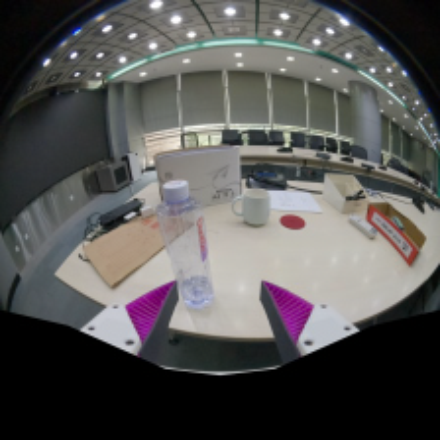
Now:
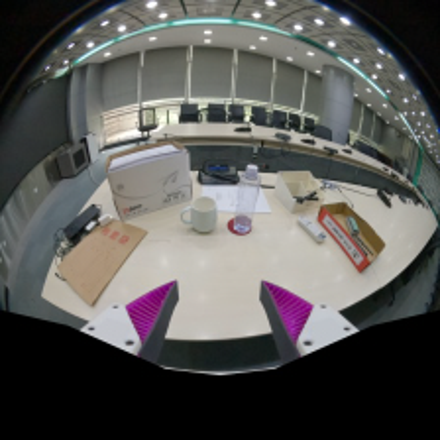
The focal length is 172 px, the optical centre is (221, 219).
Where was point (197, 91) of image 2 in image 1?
[236, 117]
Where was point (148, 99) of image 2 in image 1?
[189, 124]
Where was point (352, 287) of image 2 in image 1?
[405, 279]
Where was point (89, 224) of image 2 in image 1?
[128, 214]
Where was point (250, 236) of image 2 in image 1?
[303, 231]
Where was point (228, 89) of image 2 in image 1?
[266, 115]
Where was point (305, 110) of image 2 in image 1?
[340, 134]
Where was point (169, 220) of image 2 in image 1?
[218, 215]
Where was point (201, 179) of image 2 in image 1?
[250, 185]
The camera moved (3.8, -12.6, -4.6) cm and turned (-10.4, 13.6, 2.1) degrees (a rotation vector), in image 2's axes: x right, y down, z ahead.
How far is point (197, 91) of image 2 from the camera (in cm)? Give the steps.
Same point in image 1: (236, 117)
Lens distortion: too large to triangulate
Depth by eye: about 390.8 cm
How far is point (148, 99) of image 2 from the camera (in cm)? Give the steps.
Same point in image 1: (189, 124)
Lens distortion: too large to triangulate
Depth by eye: about 362.9 cm
